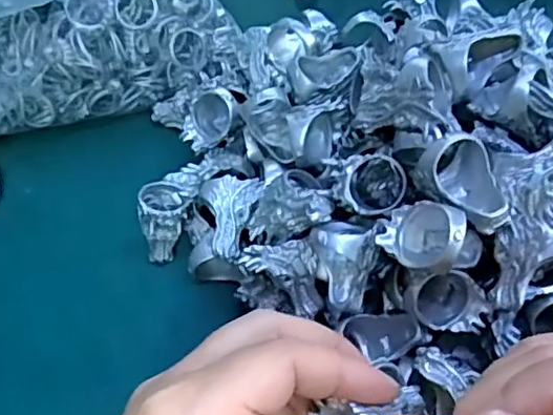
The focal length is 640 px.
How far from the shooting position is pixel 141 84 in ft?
1.11

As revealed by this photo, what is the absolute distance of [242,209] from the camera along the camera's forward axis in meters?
0.28

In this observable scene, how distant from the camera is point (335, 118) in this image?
281mm

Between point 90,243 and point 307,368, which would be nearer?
point 307,368

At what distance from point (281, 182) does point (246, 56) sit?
0.09m

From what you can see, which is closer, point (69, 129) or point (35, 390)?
point (35, 390)

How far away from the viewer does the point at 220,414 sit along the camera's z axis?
0.17 meters

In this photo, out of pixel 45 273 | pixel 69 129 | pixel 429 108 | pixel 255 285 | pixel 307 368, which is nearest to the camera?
pixel 307 368

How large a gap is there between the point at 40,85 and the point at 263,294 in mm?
153

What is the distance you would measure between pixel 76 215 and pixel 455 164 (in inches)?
7.43

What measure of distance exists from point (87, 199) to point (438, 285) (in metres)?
0.18

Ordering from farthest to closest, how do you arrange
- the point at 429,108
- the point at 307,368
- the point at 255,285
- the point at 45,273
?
the point at 45,273 > the point at 255,285 > the point at 429,108 > the point at 307,368

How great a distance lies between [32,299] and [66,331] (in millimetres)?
25

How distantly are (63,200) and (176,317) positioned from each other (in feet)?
0.29

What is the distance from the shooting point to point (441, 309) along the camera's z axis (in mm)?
253

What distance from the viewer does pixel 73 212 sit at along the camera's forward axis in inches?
12.77

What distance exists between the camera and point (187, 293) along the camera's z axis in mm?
302

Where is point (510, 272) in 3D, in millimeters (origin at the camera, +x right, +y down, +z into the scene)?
(86, 24, 231)

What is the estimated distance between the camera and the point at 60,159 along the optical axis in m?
0.34

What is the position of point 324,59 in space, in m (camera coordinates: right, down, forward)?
(0.023, -0.070, 0.306)

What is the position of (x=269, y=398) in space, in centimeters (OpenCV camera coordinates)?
(-0.2, 5.6, 18.2)

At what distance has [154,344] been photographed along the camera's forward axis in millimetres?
290

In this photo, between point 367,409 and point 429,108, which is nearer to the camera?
point 367,409
